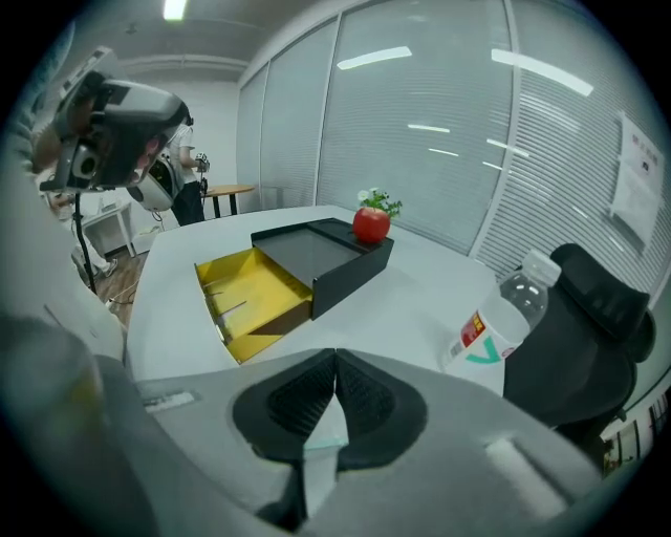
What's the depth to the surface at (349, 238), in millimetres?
Around 345 mm.
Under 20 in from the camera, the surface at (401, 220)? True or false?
False.
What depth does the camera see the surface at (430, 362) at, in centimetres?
Around 19 cm.
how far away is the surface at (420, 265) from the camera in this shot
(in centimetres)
Around 45 cm.
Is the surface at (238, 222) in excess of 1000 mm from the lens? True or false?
False.
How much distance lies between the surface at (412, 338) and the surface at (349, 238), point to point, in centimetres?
Around 23 cm.
